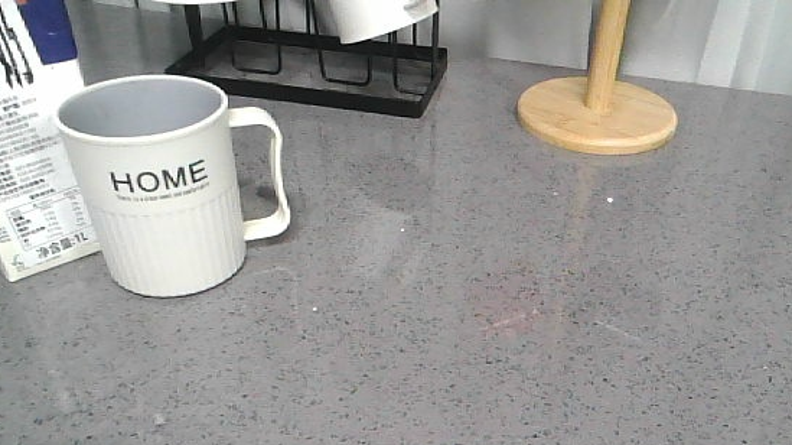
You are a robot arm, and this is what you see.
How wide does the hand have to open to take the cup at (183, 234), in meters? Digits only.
0.111
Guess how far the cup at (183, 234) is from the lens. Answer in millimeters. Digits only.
380
